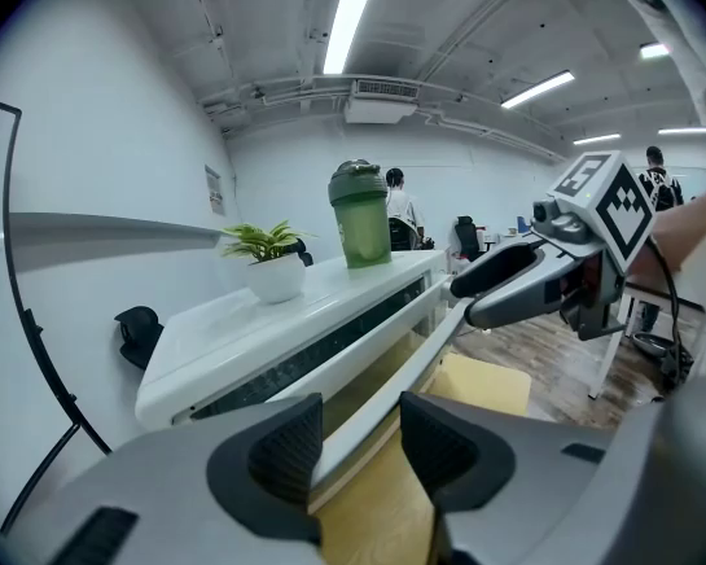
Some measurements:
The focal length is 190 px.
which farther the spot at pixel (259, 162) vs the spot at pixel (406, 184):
The spot at pixel (406, 184)
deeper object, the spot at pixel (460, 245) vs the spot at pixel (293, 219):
The spot at pixel (460, 245)
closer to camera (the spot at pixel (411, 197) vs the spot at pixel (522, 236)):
The spot at pixel (522, 236)
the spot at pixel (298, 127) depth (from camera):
254 centimetres
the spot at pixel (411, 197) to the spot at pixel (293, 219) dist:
179 centimetres
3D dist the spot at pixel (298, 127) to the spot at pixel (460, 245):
342 centimetres
